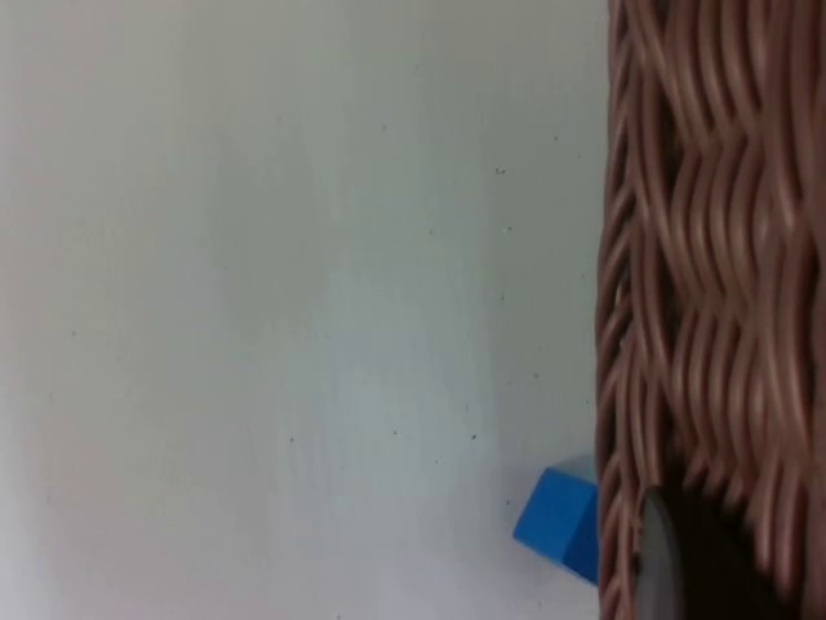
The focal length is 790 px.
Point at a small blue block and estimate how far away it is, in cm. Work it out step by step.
Pixel: (558, 522)
Edges: (552, 560), (591, 483)
Span in the image = √((591 − 552)² + (560 − 483)²) = 86 px
Real span ≈ 2.9 cm
Depth = focal length × real span / span in the image = 790 × 2.9 / 86 = 26.6 cm
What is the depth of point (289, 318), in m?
0.237
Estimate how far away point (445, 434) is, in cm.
26.6
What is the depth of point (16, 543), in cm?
20.6
